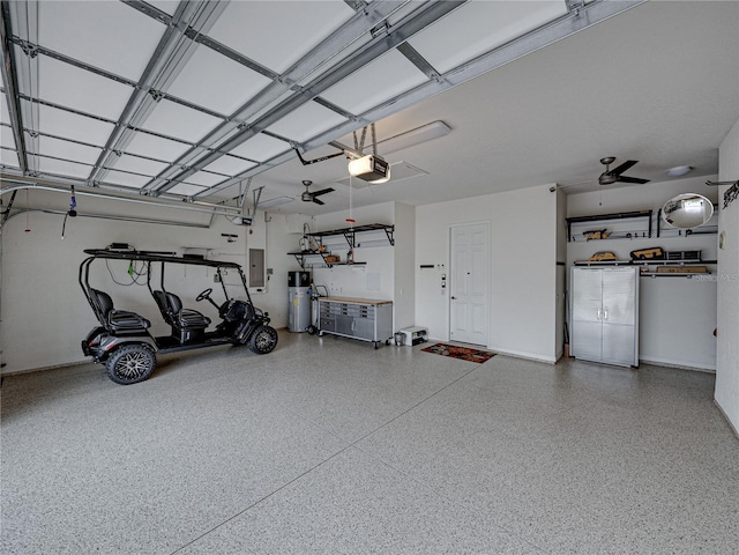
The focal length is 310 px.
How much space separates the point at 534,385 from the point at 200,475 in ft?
12.6

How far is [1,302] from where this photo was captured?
171 inches

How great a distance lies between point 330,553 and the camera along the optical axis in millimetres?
1640

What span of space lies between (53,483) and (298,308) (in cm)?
533

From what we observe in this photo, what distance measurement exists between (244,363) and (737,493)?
5326 mm

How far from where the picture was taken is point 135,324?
4367mm

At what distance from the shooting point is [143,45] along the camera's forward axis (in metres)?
1.64

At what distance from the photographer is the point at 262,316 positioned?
5.73 m

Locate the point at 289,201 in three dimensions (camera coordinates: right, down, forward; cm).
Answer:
(-164, -155, 641)

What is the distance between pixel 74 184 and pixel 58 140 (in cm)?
197

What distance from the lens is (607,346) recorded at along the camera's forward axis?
16.3 ft

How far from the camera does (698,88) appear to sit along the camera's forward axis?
8.04 feet

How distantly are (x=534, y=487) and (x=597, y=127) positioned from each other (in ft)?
10.8

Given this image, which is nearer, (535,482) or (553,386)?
(535,482)

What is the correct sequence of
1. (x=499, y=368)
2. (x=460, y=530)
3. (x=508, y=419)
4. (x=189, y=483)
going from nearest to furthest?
(x=460, y=530) → (x=189, y=483) → (x=508, y=419) → (x=499, y=368)

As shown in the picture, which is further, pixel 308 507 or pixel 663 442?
pixel 663 442

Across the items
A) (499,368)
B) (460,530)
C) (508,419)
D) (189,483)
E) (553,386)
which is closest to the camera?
(460,530)

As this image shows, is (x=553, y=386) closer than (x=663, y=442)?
No

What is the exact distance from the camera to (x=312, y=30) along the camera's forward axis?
1533 mm

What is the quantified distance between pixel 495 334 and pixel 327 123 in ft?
15.8

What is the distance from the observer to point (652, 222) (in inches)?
196

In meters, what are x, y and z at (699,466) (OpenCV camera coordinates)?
(2.50, 1.43, 2.38)

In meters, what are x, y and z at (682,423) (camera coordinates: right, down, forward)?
(3.05, 1.42, 3.05)
